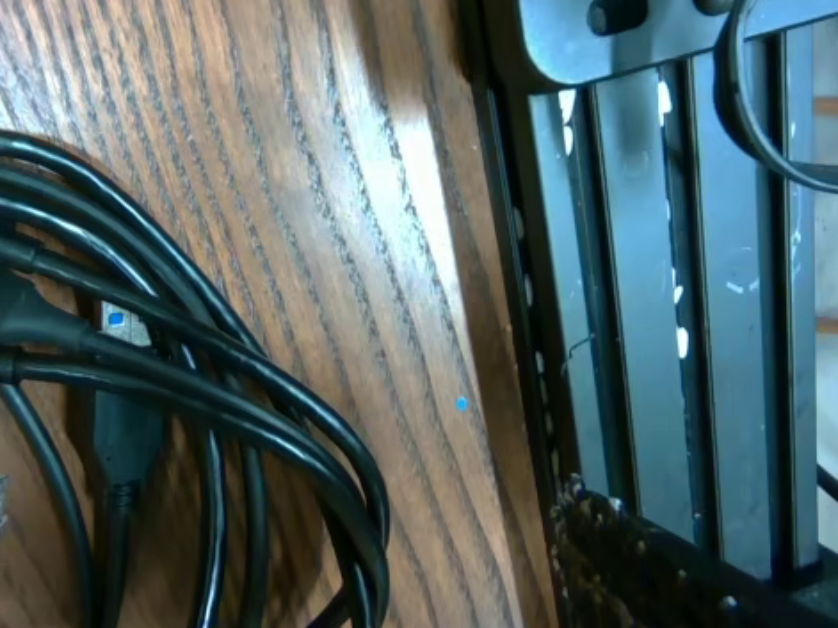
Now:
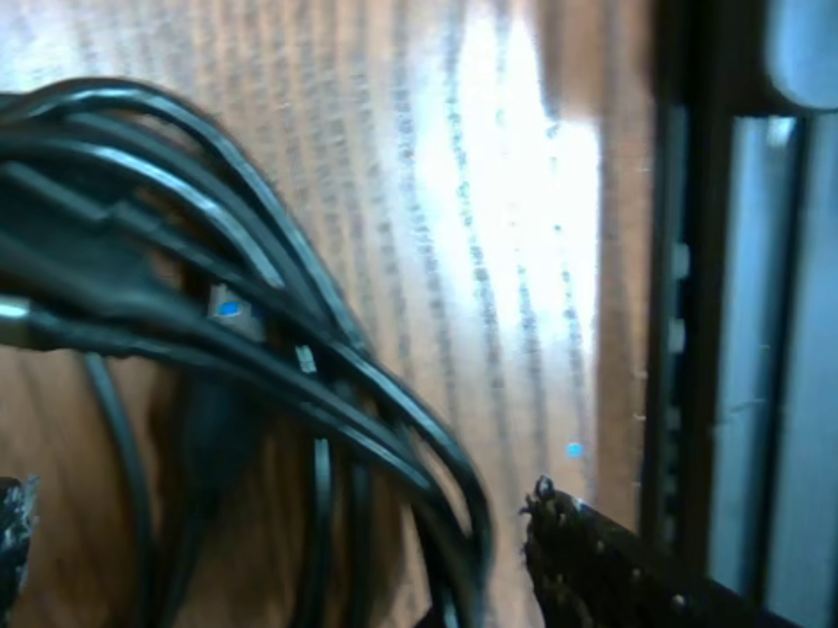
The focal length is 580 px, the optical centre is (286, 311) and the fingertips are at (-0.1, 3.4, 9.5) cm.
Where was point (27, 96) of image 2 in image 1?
out of view
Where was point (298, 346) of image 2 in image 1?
[182, 345]
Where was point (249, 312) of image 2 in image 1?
[133, 321]
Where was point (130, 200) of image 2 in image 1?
[6, 235]
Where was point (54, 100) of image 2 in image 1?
out of view
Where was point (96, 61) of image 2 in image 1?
out of view
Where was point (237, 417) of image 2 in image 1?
[138, 417]
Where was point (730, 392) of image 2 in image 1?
[565, 333]
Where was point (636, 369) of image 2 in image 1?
[503, 323]
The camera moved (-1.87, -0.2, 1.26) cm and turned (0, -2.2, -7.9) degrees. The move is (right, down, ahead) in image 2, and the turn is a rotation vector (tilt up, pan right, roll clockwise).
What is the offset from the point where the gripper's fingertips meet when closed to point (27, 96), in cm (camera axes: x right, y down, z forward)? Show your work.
In image 1: out of view, so can't triangulate
Depth ≈ 9.2 cm
Right of the camera = (x - centre x) × depth / focal length = (27 - 286) × 9.2 / 580 = -4.1 cm
Down from the camera = (y - centre y) × depth / focal length = (96 - 311) × 9.2 / 580 = -3.4 cm
From the fingertips = (right, down, depth) - fingertips = (-4.1, -3.4, 9.2) - (-0.1, 3.4, 9.5) = (-4.0, -6.8, -0.3) cm
Between the fingers? no
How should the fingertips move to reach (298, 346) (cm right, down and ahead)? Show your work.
In image 1: (182, 345)
Lens distortion: small
Corrected for the turn = (182, 345) rotated by (0, 2.2, 7.9) degrees = (201, 332)
Disparity in x = 201 - 298 = -97 px
Pixels from centre = 201 - 286 = -85 px
Depth = (focal length × move right - pixels from centre × move ahead) / disparity = (580 × (-1.87) - (-85) × 1.26) / (-97) = (-1084.6 - (-107.1)) / (-97) = -977.5 / (-97) = 10.1 cm
Right of the camera = (x - centre x) × depth / focal length = (298 - 286) × 10.1 / 580 = 0.2 cm
Down from the camera = (y - centre y) × depth / focal length = (346 - 311) × 10.1 / 580 = 0.6 cm
From the fingertips = (right, down, depth) - fingertips = (0.2, 0.6, 10.1) - (-0.1, 3.4, 9.5) = (0.3, -2.8, 0.6) cm
Between the fingers? no
